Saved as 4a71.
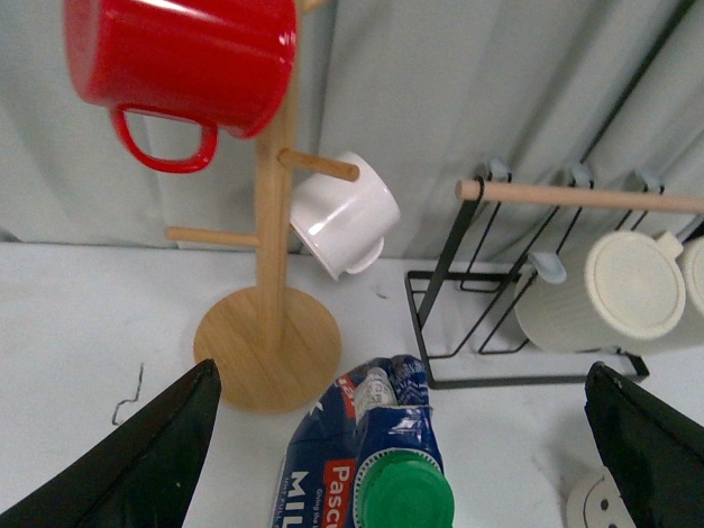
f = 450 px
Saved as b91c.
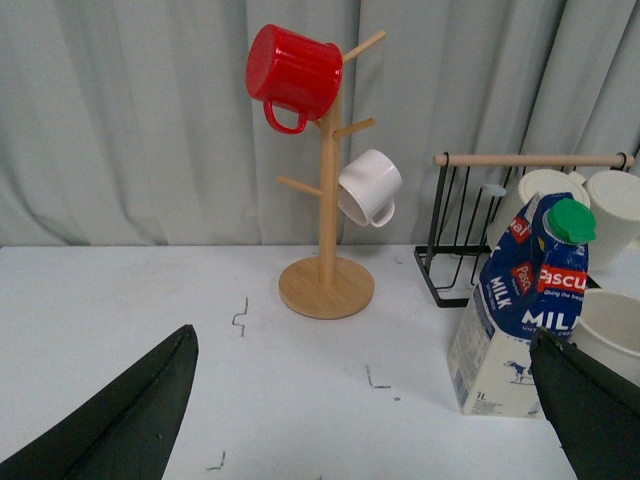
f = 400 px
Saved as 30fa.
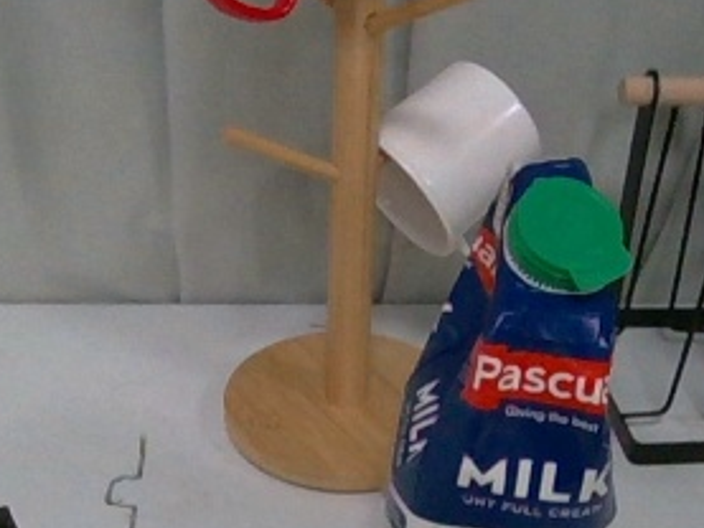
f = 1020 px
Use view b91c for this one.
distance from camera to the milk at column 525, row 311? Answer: Approx. 28.8 cm.
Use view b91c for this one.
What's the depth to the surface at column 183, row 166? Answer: Approx. 52.7 cm.
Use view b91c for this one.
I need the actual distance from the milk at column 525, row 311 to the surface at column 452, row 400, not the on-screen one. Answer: Approx. 14.2 cm.
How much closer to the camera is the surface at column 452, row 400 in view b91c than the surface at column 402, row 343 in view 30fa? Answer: 18.5 cm.
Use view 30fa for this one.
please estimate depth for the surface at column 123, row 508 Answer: Approx. 46.6 cm.
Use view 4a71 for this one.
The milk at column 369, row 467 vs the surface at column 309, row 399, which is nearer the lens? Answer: The milk at column 369, row 467.
